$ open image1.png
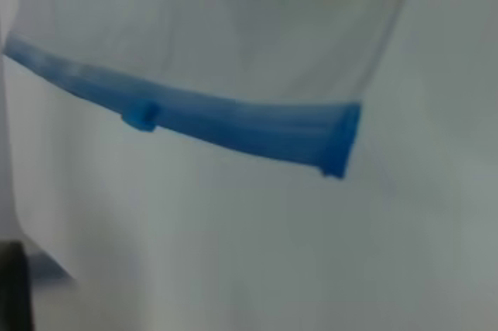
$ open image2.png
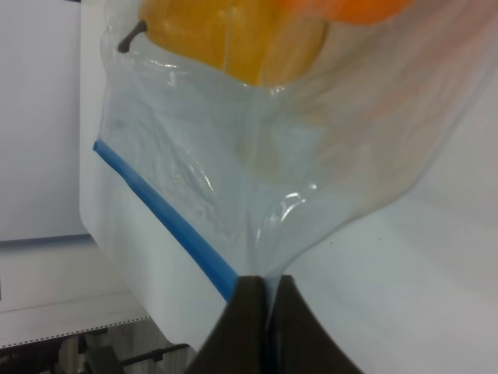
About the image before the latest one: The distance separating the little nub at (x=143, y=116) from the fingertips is 8.1 cm.
